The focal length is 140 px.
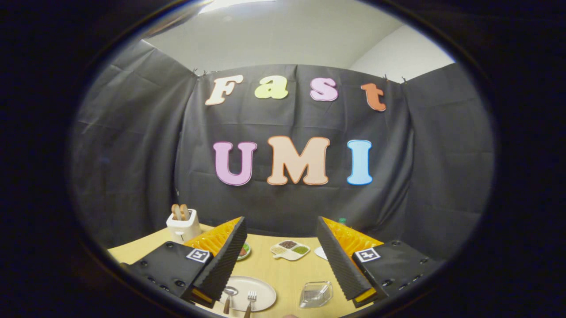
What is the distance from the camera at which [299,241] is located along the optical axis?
682 millimetres

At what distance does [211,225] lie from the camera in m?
0.857

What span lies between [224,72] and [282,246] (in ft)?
5.230

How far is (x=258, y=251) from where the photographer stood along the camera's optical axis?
56.7 cm

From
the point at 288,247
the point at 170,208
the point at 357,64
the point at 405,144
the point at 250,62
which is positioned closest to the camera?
the point at 288,247

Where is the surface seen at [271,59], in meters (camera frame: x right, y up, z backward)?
(-0.193, 1.621, -1.433)

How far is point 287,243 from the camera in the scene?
0.641 m

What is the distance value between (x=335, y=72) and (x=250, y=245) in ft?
4.743

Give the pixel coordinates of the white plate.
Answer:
(261,291)

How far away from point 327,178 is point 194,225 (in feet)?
2.512

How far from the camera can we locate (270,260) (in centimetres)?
49.3

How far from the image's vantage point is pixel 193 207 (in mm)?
869

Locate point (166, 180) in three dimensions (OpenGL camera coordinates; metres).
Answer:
(-0.896, -0.134, -0.813)

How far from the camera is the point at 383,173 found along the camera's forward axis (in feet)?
2.440

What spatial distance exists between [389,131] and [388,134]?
3.1 centimetres

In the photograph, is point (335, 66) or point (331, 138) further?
point (335, 66)

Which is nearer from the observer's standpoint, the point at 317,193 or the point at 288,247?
the point at 288,247

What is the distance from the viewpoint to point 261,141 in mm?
881
